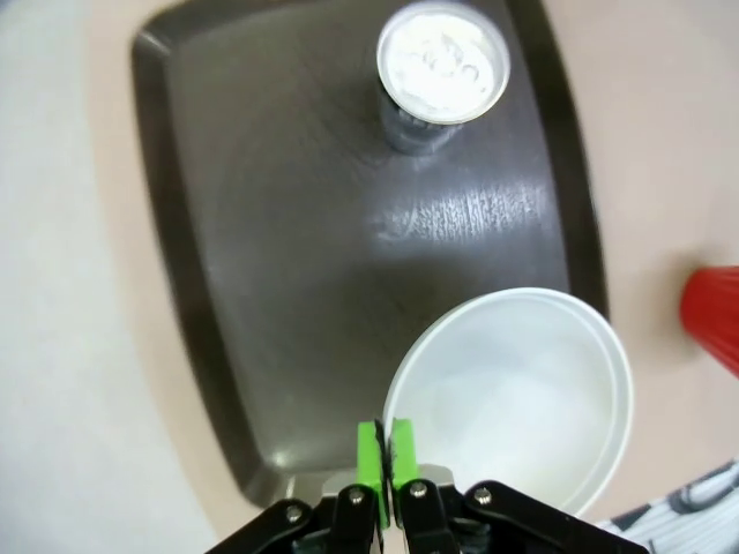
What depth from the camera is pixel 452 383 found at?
15.7 centimetres

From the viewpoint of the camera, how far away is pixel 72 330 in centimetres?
29.5

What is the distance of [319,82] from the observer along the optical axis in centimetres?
25.3

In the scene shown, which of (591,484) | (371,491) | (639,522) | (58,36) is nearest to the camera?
(371,491)

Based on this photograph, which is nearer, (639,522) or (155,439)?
(155,439)

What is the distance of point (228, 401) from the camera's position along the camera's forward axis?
0.946ft

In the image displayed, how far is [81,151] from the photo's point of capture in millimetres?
267

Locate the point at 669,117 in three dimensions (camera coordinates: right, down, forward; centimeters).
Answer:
(23.4, -13.0, 24.9)

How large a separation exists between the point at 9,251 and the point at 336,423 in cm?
33.7

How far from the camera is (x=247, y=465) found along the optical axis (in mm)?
297

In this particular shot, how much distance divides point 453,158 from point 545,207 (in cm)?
7.2

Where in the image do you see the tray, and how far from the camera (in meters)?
[277, 266], 0.276 meters

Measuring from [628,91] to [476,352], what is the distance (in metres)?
0.247

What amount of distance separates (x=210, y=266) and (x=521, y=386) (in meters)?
0.216

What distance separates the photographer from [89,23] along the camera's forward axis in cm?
24.5

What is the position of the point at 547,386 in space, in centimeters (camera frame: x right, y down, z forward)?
(7.2, 4.2, 15.6)

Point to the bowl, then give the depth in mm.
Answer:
(519, 392), 158 mm

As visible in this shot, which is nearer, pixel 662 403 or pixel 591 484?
pixel 591 484

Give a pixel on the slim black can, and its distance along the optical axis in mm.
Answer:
[442, 75], 142 mm

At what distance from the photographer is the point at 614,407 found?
0.149 metres
